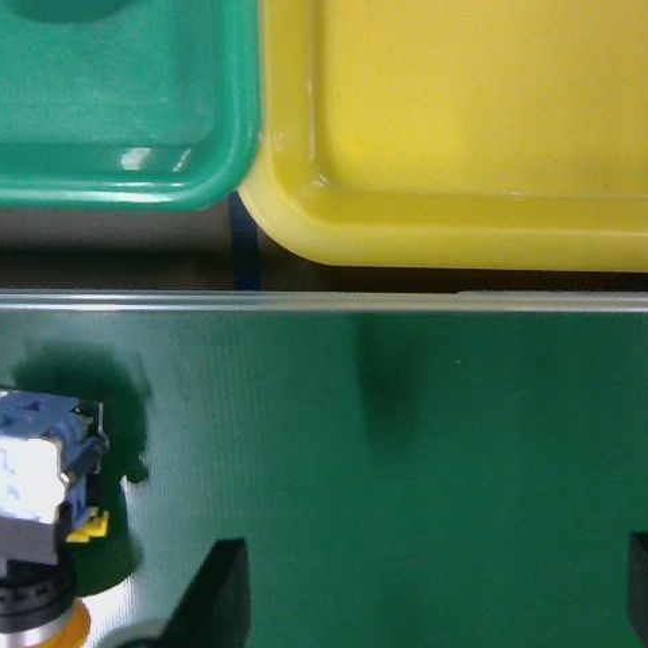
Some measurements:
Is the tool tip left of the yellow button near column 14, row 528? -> no
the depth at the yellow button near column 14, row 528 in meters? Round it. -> About 0.17 m from the camera.
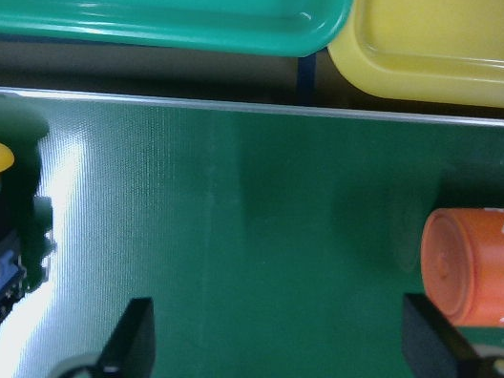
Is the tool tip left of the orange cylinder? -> yes
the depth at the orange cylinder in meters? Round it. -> About 0.17 m from the camera.
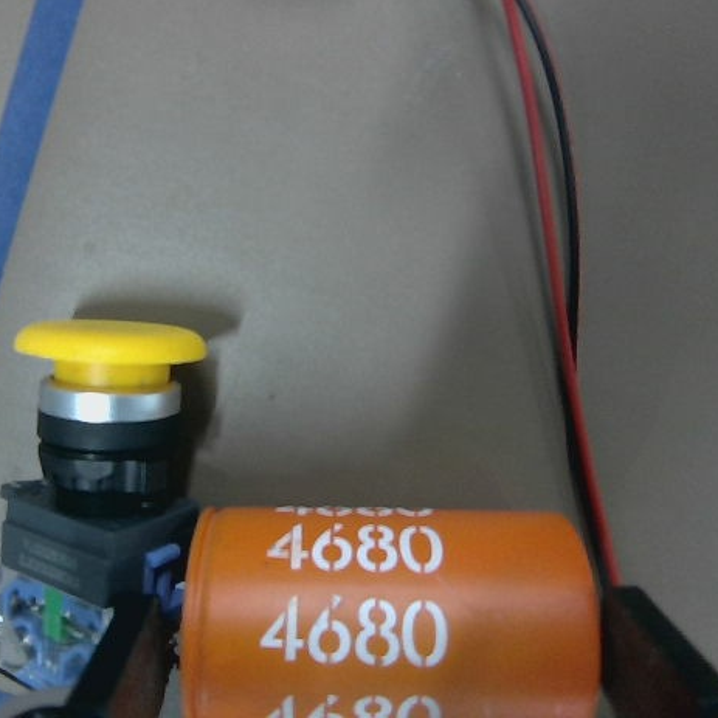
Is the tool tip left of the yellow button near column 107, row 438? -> no
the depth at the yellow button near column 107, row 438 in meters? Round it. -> About 0.14 m from the camera.
